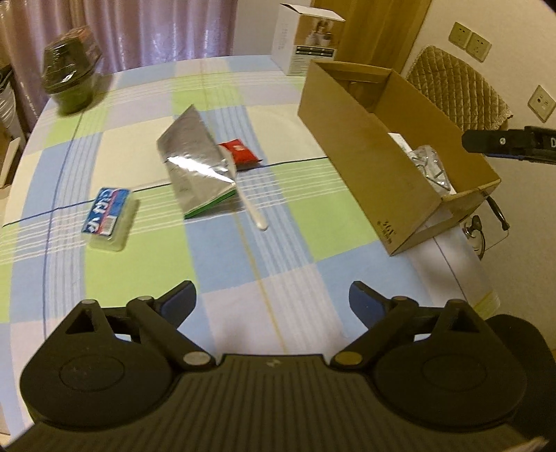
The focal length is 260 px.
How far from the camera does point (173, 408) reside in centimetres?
4.5

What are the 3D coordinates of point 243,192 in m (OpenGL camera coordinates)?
(-0.045, 0.061, -0.382)

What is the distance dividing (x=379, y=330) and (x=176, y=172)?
1.093ft

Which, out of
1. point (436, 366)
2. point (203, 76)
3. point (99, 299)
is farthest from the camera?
point (203, 76)

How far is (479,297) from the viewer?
330 mm

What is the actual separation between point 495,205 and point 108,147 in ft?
3.05

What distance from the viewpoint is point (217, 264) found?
31.9 centimetres

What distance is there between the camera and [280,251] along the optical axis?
339 mm

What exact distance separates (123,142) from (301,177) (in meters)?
0.33

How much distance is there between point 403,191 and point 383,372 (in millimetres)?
285

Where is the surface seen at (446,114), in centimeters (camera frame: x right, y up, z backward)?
(58.0, 40.4, -68.0)

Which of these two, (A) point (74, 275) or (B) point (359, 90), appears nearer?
(A) point (74, 275)

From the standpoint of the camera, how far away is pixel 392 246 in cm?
33.9

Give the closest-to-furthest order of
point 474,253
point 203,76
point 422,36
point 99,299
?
point 99,299
point 474,253
point 203,76
point 422,36

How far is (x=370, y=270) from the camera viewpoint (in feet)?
1.10

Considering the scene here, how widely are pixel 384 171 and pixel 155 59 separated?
1.40 metres

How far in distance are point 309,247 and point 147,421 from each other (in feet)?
1.03

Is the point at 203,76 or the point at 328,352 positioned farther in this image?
the point at 203,76

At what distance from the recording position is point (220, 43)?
45.36 inches

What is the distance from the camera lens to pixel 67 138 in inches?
15.79

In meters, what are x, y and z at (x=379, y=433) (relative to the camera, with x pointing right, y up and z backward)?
(0.021, -0.039, -0.038)

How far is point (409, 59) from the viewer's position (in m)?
0.78

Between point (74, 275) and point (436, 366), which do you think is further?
point (74, 275)
